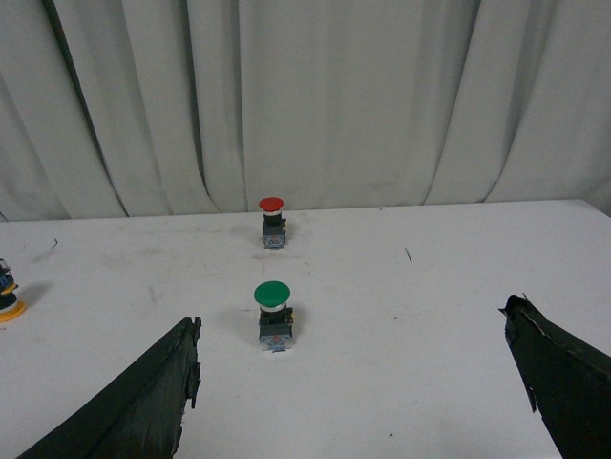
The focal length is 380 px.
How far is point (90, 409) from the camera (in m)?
0.068
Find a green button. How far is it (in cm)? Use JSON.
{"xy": [272, 294], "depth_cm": 40.1}
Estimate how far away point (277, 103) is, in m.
0.594
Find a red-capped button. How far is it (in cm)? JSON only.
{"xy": [270, 205], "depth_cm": 58.4}
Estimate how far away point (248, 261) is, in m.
0.585
